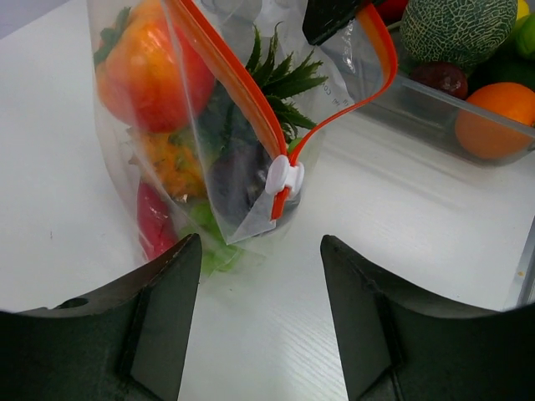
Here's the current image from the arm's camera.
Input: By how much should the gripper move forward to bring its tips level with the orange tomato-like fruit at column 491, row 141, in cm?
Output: Roughly 17.3 cm.
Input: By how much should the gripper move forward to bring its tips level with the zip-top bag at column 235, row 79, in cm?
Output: Roughly 3.8 cm.
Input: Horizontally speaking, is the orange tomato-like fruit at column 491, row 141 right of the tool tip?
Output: Yes.
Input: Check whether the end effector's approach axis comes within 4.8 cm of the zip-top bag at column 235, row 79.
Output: No.
